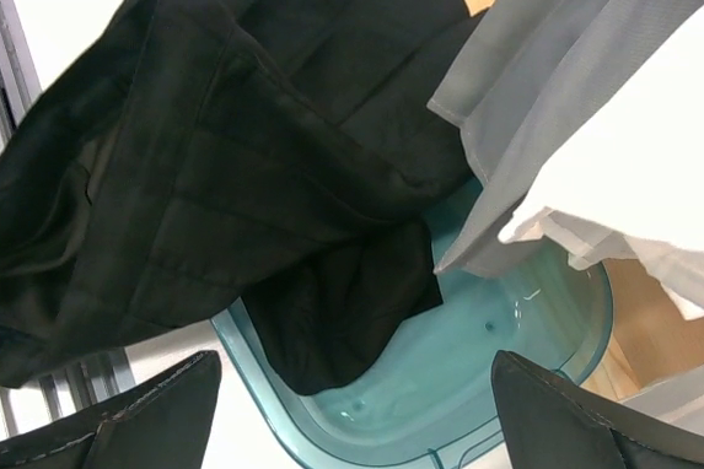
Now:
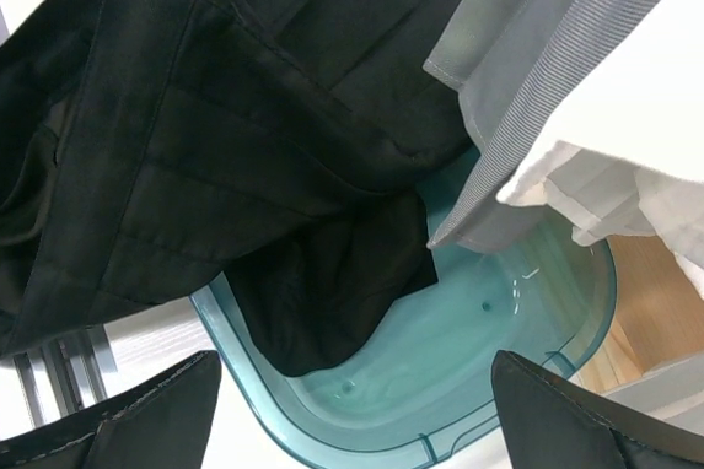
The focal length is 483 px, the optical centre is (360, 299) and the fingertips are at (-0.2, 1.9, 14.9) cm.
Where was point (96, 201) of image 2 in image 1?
[127, 233]
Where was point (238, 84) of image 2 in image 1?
[259, 125]
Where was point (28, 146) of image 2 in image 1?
[61, 181]
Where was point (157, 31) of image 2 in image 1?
[188, 80]
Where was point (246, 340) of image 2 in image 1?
[262, 360]
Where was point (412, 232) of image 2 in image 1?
[418, 257]
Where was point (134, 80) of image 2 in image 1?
[165, 124]
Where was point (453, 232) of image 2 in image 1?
[459, 259]
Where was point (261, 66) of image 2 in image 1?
[280, 109]
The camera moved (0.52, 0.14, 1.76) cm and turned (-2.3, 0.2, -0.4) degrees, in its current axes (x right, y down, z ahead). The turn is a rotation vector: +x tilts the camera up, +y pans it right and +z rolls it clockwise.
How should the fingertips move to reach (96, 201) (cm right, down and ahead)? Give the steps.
Match in image 1: (127, 233)
Lens distortion: small
Without the rotation = (127, 233) rotated by (2.3, -0.2, 0.4) degrees = (124, 211)
Shift in x = 124 - 96 = 28 px
Pixels from centre = 124 - 360 = -236 px
Depth = (focal length * move right - pixels from centre * move ahead) / shift = (483 * 0.52 - (-236) * 1.76) / 28 = (251.16 - (-415.36)) / 28 = 666.52 / 28 = 23.8 cm
Right of the camera = (x - centre x) * depth / focal length = (96 - 360) * 23.8 / 483 = -13.0 cm
Down from the camera = (y - centre y) * depth / focal length = (201 - 299) * 23.8 / 483 = -4.8 cm
Offset = (right, down, depth) - fingertips = (-13.0, -4.8, 23.8) - (-0.2, 1.9, 14.9) = (-12.8, -6.7, 8.9) cm
Between the fingers? no
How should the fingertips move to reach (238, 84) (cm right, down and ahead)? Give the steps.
Match in image 1: (259, 125)
Lens distortion: small
Without the rotation = (259, 125) rotated by (2.3, -0.2, 0.4) degrees = (257, 102)
Shift in x = 257 - 238 = 19 px
Pixels from centre = 257 - 360 = -103 px
Depth = (focal length * move right - pixels from centre * move ahead) / shift = (483 * 0.52 - (-103) * 1.76) / 19 = (251.16 - (-181.28)) / 19 = 432.44 / 19 = 22.8 cm
Right of the camera = (x - centre x) * depth / focal length = (238 - 360) * 22.8 / 483 = -5.8 cm
Down from the camera = (y - centre y) * depth / focal length = (84 - 299) * 22.8 / 483 = -10.1 cm
Offset = (right, down, depth) - fingertips = (-5.8, -10.1, 22.8) - (-0.2, 1.9, 14.9) = (-5.6, -12.0, 7.9) cm
Between the fingers? no
